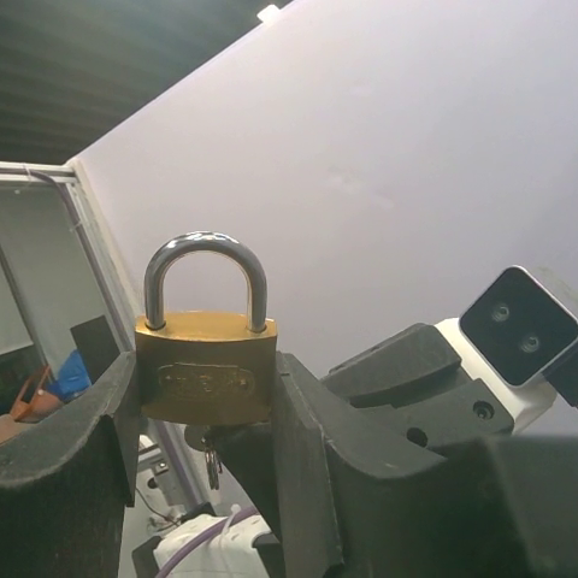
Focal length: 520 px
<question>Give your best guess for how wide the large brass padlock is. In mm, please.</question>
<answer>Roughly 37 mm.</answer>
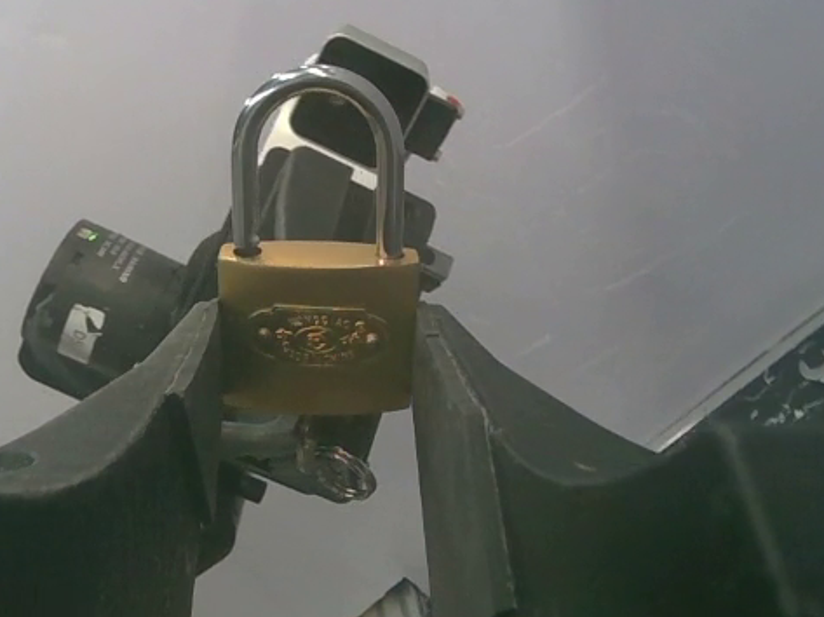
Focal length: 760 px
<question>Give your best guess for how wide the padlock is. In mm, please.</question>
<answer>Roughly 31 mm.</answer>
